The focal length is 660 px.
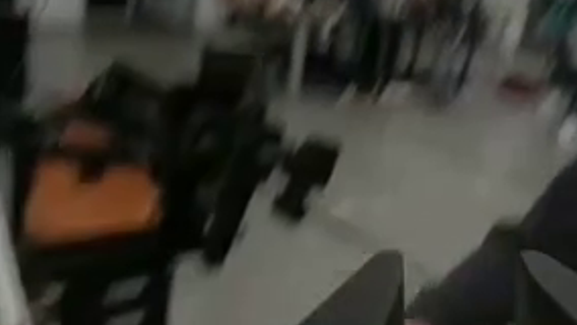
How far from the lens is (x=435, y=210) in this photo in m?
2.860

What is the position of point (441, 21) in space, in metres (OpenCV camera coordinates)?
(1.004, -0.924, 4.209)

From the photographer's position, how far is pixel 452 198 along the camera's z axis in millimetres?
3009

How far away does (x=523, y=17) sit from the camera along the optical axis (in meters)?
4.054

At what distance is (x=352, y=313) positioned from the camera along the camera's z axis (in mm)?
80

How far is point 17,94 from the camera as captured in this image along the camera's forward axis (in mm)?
733

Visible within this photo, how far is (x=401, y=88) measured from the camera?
4.369 metres

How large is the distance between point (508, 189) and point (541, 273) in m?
3.254

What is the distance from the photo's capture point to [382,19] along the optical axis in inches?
166.85

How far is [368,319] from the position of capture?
0.256 feet

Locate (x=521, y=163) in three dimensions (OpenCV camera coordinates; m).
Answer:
(1.323, 0.005, 3.592)

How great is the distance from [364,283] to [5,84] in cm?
67.7

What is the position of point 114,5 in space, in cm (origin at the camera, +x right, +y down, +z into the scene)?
(-111.2, -103.4, 458.5)

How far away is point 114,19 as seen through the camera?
4624mm
